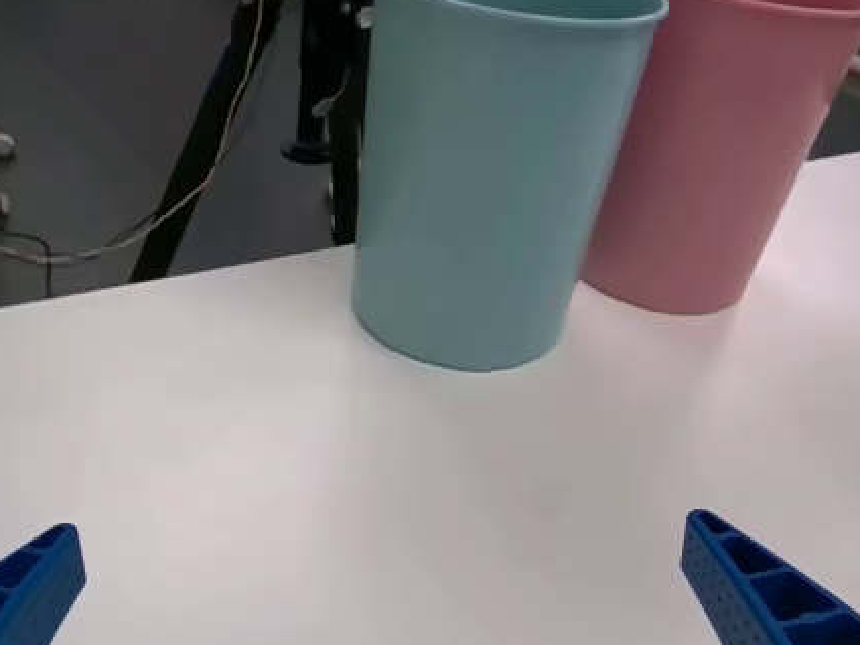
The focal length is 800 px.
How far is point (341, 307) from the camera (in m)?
0.550
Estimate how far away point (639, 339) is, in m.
0.556
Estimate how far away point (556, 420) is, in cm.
47.2
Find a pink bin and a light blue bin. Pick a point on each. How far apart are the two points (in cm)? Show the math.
Pink bin: at (727, 106), depth ≈ 48.9 cm
Light blue bin: at (495, 120), depth ≈ 40.4 cm
Difference across the image ≈ 15.7 cm
Depth difference = 48.9 - 40.4 = 8.5 cm
Total distance = √(difference across the image² + depth difference²) = √(15.7² + 8.5²) = 17.9 cm
